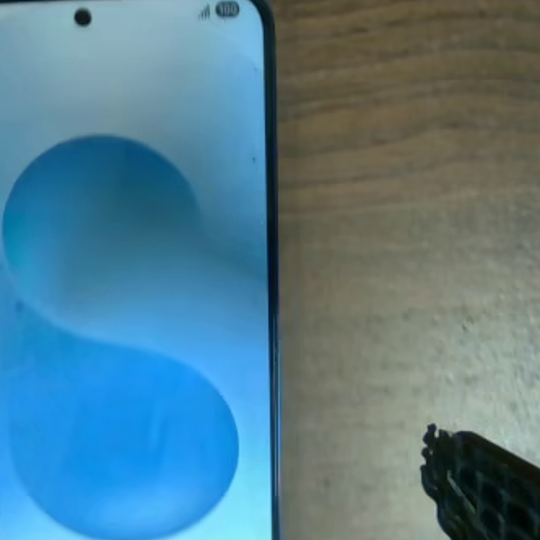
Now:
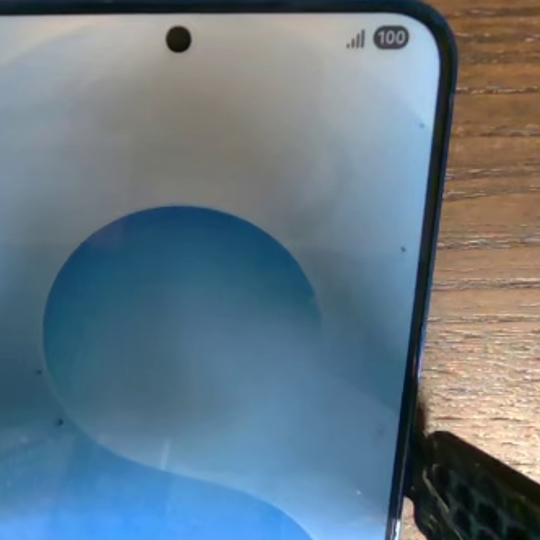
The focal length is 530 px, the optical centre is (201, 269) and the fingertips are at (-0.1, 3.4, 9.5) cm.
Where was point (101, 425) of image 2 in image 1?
[49, 303]
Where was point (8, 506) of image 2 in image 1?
out of view
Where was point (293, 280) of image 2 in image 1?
[178, 185]
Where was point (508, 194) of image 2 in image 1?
[336, 111]
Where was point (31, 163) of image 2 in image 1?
out of view
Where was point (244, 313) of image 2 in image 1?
[149, 210]
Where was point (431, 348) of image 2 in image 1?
[297, 232]
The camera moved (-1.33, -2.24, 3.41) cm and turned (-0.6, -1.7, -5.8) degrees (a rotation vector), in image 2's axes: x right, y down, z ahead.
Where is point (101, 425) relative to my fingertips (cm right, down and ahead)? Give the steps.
In image 1: (49, 303)
Lens distortion: small
Without the rotation = (49, 303) rotated by (0.6, 1.7, 5.8) degrees = (64, 283)
Disparity in y = 283 − 425 = -142 px
Pixels from centre = 283 − 269 = 14 px
Depth = (focal length × move down − pixels from centre × move ahead) ÷ disparity = (530 × (-2.24) − 14 × 3.41) ÷ (-142) = (-1187.2 − 47.74) ÷ (-142) = -1234.94 ÷ (-142) = 8.7 cm
Right of the camera = (x − centre x) × depth ÷ focal length = (101 − 201) × 8.7 ÷ 530 = -1.6 cm
Down from the camera = (y − centre y) × depth ÷ focal length = (425 − 269) × 8.7 ÷ 530 = 2.6 cm
From the fingertips = (right, down, depth) − fingertips = (-1.6, 2.6, 8.7) − (-0.1, 3.4, 9.5) = (-1.5, -0.8, -0.8) cm
Between the fingers? maybe
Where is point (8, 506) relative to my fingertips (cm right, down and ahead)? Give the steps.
In image 1: out of view, so can't triangulate
Depth ≈ 9.3 cm
Right of the camera = (x − centre x) × depth ÷ focal length = (8 − 201) × 9.3 ÷ 530 = -3.4 cm
Down from the camera = (y − centre y) × depth ÷ focal length = (506 − 269) × 9.3 ÷ 530 = 4.2 cm
From the fingertips = (right, down, depth) − fingertips = (-3.4, 4.2, 9.3) − (-0.1, 3.4, 9.5) = (-3.3, 0.8, -0.2) cm
Between the fingers? maybe
